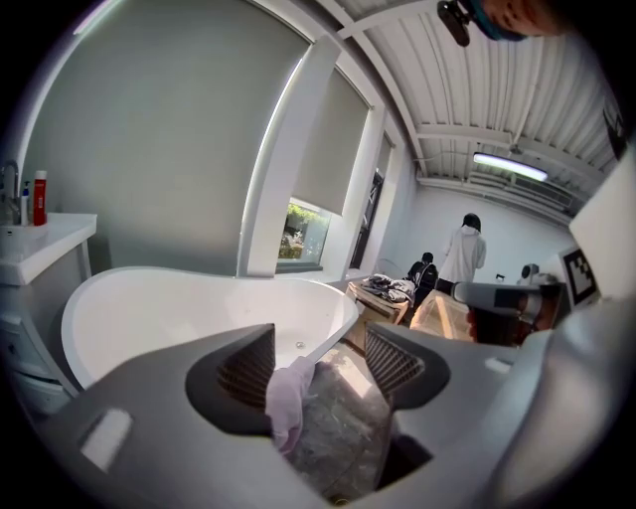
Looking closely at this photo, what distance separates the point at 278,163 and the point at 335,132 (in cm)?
79.7

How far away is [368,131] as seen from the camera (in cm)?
138.3

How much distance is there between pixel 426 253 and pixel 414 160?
1720 millimetres

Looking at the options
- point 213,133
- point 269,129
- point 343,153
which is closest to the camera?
point 213,133

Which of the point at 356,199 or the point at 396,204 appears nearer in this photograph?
the point at 356,199

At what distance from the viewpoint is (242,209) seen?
86.7 centimetres

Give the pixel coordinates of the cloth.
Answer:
(289, 400)

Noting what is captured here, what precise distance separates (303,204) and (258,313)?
3.513ft

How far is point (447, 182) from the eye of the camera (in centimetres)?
223.3

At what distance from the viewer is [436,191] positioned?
2.695m

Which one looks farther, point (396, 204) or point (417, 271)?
point (396, 204)

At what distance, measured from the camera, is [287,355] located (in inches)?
33.49

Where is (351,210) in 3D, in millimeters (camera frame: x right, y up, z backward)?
(302, 470, -1544)

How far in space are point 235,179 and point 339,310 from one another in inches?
42.99

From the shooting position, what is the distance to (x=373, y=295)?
115.3 cm

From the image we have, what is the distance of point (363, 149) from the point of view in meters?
1.431

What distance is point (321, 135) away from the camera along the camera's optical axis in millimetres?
1066

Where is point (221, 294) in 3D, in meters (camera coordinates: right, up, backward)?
(-0.543, -0.217, -0.689)
